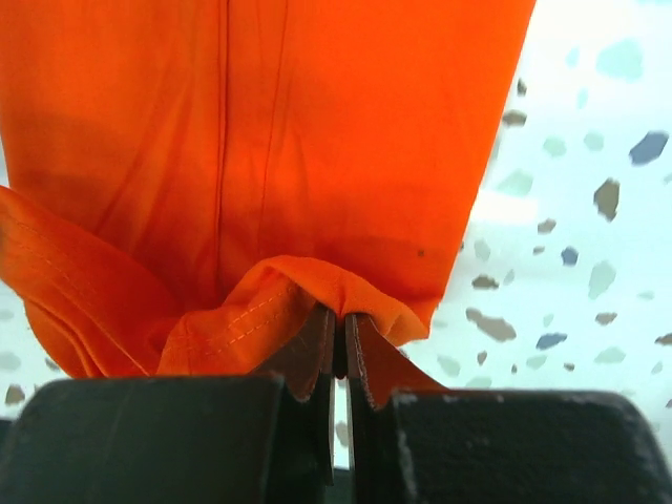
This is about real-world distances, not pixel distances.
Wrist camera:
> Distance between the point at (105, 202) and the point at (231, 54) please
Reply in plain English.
91 millimeters or so.
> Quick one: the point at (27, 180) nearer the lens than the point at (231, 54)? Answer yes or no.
No
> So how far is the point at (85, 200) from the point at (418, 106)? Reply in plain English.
That's roughly 159 millimeters.
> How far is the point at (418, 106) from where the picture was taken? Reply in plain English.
Around 170 millimeters.
